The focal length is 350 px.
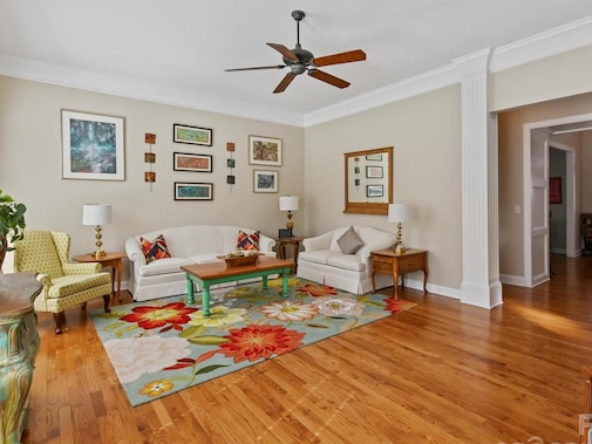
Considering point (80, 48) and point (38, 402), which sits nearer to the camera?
point (38, 402)

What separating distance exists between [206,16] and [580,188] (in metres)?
8.60

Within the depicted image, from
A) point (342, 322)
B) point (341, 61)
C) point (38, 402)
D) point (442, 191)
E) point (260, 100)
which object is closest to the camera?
point (38, 402)

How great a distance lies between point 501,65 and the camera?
12.3 ft

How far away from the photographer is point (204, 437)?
6.75ft

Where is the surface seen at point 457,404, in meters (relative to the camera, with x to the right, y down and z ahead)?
(1.04, 1.16, 2.22)

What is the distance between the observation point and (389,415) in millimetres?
2158

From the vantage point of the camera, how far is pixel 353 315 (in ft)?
12.8

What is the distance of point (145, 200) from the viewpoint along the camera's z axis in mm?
5399

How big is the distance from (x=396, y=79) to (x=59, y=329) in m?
4.93

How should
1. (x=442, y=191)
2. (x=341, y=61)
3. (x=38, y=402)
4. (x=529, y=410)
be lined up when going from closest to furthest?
1. (x=529, y=410)
2. (x=38, y=402)
3. (x=341, y=61)
4. (x=442, y=191)

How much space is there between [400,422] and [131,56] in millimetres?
4579

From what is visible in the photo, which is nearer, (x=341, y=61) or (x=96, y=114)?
(x=341, y=61)

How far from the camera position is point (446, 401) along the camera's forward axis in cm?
226

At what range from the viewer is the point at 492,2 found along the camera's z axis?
9.11ft

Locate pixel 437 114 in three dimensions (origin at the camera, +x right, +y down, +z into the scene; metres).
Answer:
(1.95, -1.48, 4.55)

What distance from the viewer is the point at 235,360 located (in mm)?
2959

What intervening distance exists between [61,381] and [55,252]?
2019 millimetres

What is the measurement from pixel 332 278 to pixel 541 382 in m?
2.98

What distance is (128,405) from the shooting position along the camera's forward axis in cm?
240

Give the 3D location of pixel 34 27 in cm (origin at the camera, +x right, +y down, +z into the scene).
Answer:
(-256, -194, 358)

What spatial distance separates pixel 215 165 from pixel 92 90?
6.41 ft

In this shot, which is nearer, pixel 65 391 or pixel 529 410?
pixel 529 410
